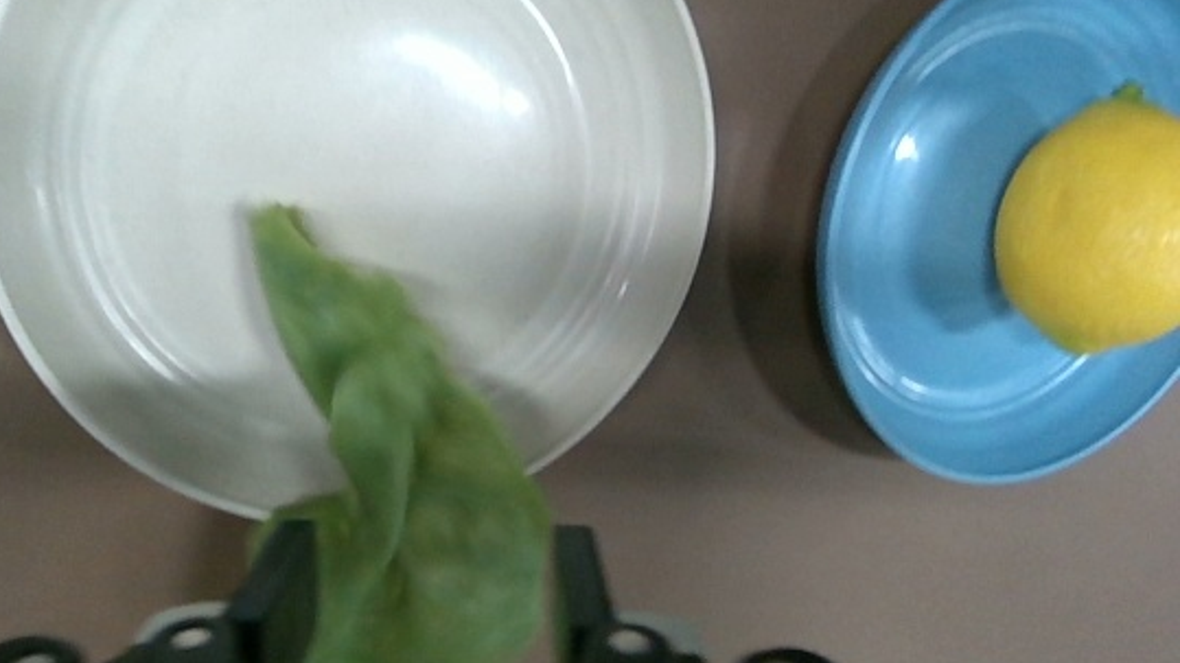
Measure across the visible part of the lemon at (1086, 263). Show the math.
Actual size ~ 8.4 cm
Endpoints: (1086, 108), (1086, 351)
Size in the image = 351 - 108 = 243 px
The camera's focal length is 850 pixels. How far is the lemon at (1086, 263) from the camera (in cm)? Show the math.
Distance from the camera = focal length * actual size / size in the image = 850 * 8.4 / 243 = 29.4 cm
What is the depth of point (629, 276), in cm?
25.9
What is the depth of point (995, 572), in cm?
36.7
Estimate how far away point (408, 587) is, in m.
0.17
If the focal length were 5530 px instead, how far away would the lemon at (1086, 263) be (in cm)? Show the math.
Distance from the camera = focal length * actual size / size in the image = 5530 * 8.4 / 243 = 191.2 cm
